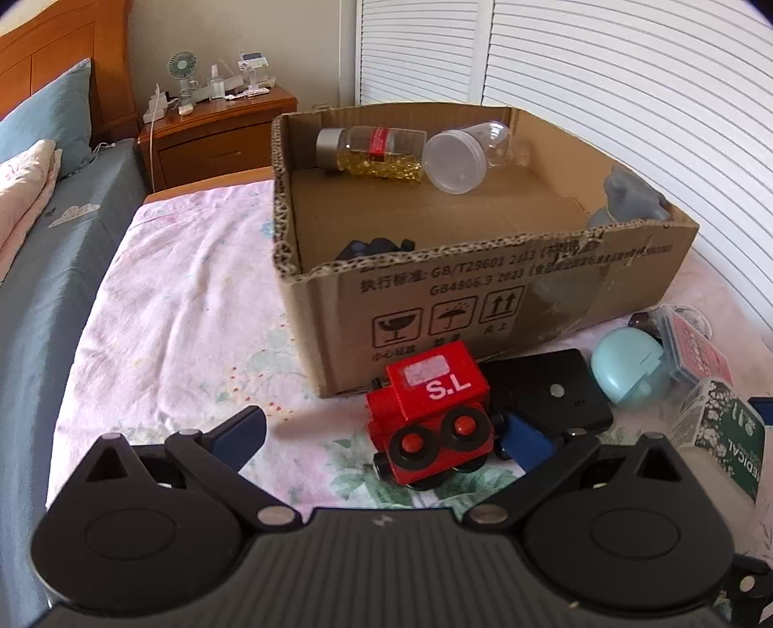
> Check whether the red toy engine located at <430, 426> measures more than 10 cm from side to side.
No.
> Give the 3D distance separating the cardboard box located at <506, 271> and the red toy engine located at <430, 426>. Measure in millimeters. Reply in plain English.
The 3D distance between the cardboard box located at <506, 271> and the red toy engine located at <430, 426> comes to 66 mm.
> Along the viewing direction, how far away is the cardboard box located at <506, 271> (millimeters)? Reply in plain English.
The camera is separated from the cardboard box located at <506, 271> by 135 mm.
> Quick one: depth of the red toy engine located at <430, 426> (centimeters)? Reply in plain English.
The camera sees the red toy engine located at <430, 426> at a depth of 12.7 cm.
